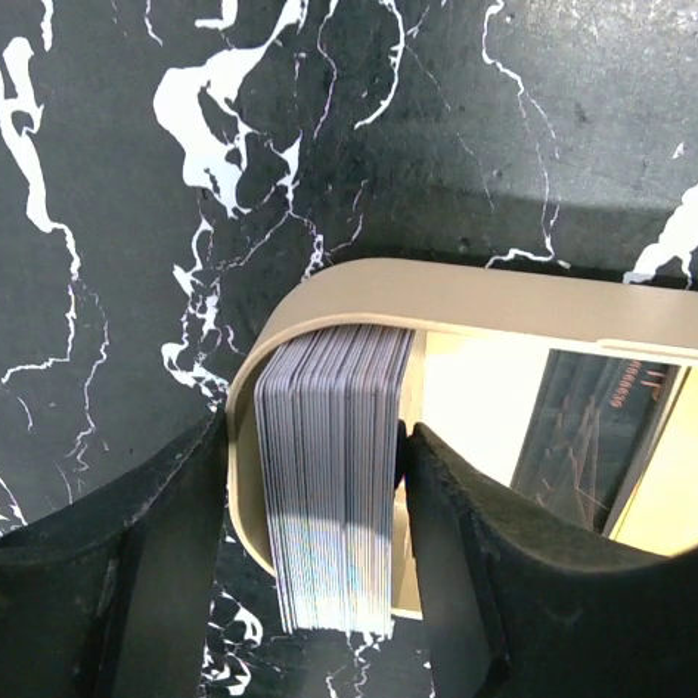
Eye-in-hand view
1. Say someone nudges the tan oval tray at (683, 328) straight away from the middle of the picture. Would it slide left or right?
right
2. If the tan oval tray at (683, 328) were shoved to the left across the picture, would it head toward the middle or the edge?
the middle
